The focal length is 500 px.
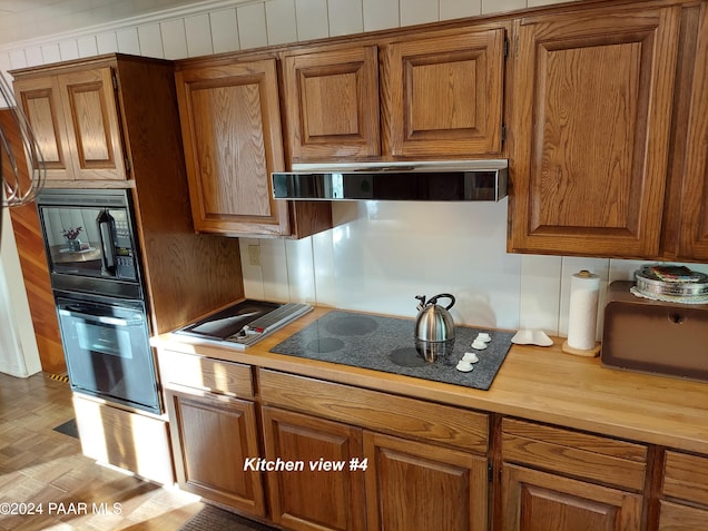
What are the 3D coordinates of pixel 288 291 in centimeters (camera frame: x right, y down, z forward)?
(-34, 13, 258)

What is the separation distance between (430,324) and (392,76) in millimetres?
940

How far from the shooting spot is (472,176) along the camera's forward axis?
152 centimetres

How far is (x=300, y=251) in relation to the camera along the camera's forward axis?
2.48 m

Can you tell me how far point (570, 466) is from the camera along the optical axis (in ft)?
4.88

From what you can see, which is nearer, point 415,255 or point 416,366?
point 416,366

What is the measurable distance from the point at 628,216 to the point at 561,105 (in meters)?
0.40

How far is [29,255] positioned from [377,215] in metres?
3.08

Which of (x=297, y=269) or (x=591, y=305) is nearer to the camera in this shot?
(x=591, y=305)

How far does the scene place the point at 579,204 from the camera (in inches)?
62.2

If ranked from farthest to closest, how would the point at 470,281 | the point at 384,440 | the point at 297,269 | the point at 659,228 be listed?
1. the point at 297,269
2. the point at 470,281
3. the point at 384,440
4. the point at 659,228

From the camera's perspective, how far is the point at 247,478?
2.14 meters

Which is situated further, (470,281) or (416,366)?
(470,281)

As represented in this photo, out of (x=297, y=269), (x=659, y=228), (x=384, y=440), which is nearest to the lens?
(x=659, y=228)

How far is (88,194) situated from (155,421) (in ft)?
3.54

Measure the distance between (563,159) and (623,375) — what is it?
753mm

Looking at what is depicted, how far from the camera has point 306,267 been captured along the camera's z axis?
249 centimetres

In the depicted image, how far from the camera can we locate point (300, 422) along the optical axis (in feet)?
6.33

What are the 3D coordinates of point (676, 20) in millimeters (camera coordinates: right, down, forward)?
(879, -668, 1356)

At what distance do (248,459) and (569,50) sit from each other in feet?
6.32

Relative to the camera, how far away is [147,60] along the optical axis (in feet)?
6.62

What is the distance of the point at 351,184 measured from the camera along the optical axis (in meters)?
1.70

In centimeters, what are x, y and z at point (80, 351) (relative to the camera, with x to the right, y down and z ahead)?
(-135, 42, 244)
